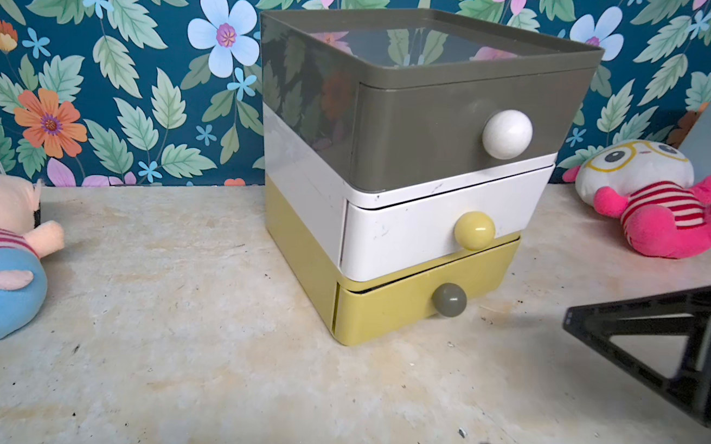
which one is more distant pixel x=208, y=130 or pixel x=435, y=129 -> pixel x=208, y=130
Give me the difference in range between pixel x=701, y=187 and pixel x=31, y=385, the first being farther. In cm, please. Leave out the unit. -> 26.6
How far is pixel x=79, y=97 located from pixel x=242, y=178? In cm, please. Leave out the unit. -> 23.1
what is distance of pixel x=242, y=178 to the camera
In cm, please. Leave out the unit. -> 55.6
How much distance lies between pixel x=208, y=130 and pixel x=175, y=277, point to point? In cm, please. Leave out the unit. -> 23.5
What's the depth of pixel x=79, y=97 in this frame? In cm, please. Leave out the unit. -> 45.9
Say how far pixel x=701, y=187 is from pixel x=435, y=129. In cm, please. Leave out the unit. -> 45.9
